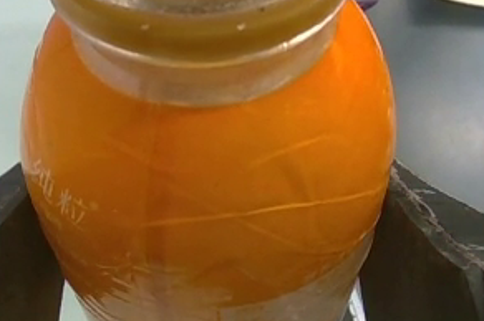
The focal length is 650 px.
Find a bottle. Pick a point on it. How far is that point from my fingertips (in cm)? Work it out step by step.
Where the fingertips would meet: pixel (214, 156), depth ~ 14.9 cm
Bottle: pixel (208, 111), depth ~ 8.4 cm
Ahead = object depth - fingertip depth = 8.4 - 14.9 = -6.5 cm
Right of the fingertips ~ 0.0 cm
Down from the fingertips ~ -1.3 cm
Total distance = sqrt(ahead**2 + right**2 + down**2) = sqrt((-6.5)**2 + 0.0**2 + (-1.3)**2) = 6.6 cm
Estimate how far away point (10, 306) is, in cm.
9.9
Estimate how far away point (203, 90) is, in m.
0.08
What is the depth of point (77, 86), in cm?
8.9
